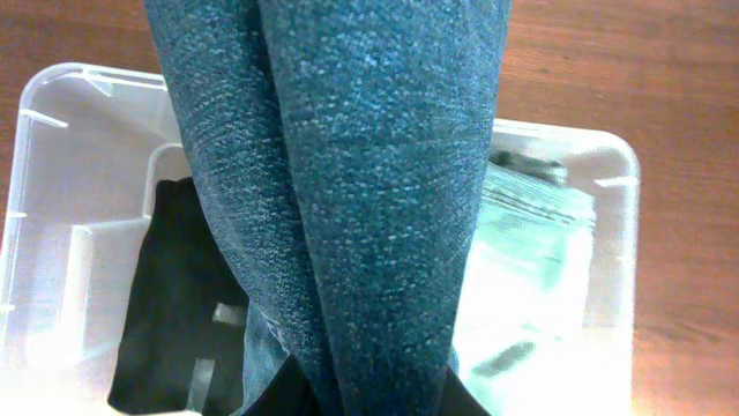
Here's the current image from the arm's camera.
A puck slides from the container at (98, 148) horizontally toward the right border of the image. Will it go over the image's central vertical line?
Answer:
yes
The black cloth at (183, 277) sits toward which compass direction, east or west, if this photo was taken with the camera level and looking north?
Answer:
west
Is the horizontal gap from the black cloth at (183, 277) to the right edge bigger than half the image width?
Answer:
yes
